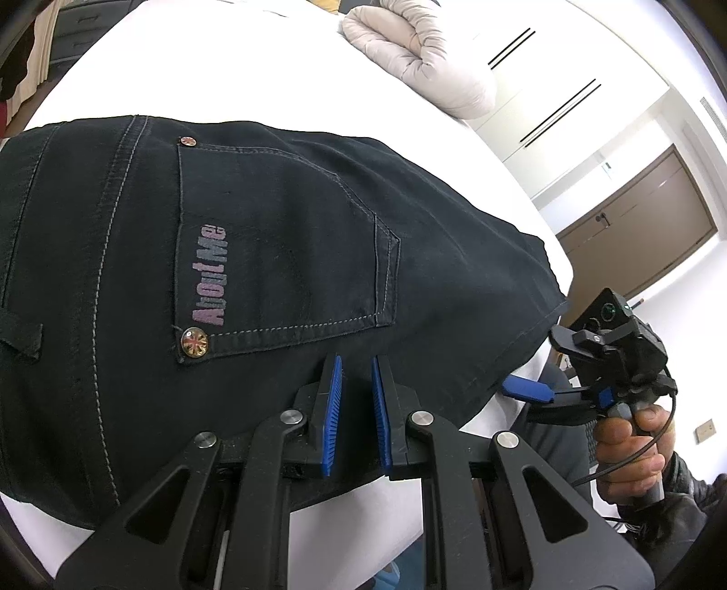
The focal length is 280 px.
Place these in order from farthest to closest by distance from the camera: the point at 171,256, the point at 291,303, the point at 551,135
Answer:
the point at 551,135, the point at 291,303, the point at 171,256

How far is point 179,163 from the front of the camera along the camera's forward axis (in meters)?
0.11

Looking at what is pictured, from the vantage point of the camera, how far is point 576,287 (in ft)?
6.72

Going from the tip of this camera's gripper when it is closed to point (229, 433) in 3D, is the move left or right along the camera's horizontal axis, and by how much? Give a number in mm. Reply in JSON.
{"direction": "left", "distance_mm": 44}

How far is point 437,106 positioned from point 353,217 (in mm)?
1082

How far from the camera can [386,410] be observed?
0.277 feet

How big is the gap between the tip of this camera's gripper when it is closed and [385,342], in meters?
0.02

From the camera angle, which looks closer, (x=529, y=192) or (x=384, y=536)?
(x=384, y=536)

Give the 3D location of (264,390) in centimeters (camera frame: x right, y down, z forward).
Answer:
(-3.4, 3.6, 9.8)

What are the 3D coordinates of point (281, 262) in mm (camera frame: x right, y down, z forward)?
(-33, -15, 120)

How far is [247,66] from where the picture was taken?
0.894 ft

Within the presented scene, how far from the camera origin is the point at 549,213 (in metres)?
1.84

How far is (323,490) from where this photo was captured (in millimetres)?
95

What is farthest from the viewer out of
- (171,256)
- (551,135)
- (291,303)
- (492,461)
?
(551,135)

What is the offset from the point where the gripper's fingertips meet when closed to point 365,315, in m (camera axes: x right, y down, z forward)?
(0.005, -0.025, 0.012)

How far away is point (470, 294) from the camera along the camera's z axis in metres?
0.20

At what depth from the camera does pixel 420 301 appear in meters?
0.17

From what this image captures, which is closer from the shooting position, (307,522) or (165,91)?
(307,522)

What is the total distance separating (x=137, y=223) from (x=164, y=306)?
0.04m

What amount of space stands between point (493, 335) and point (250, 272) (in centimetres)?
17.3

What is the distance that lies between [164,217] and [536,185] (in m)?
2.19

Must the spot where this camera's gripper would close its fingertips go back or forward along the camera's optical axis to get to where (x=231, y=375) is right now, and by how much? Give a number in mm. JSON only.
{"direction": "back", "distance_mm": 40}

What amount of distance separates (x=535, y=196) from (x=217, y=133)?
2.14 m

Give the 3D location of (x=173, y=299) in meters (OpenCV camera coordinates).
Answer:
(-0.061, 0.001, 0.081)

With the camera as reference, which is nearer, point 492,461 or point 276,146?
point 492,461

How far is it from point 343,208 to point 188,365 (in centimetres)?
12.2

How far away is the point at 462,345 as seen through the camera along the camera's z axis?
17.1 centimetres
